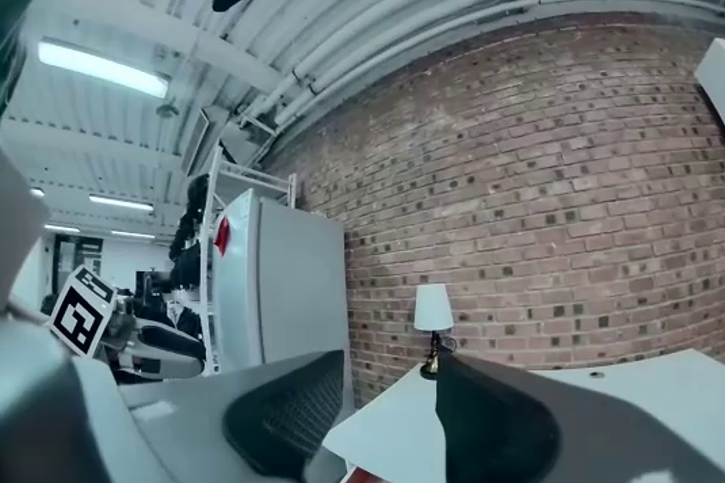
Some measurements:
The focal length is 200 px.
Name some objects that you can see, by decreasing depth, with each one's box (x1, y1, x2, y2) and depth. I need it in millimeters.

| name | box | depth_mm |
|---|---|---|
| white metal rack | [199, 147, 297, 376] | 1122 |
| white refrigerator | [210, 190, 352, 411] | 755 |
| white table lamp | [415, 284, 454, 376] | 738 |

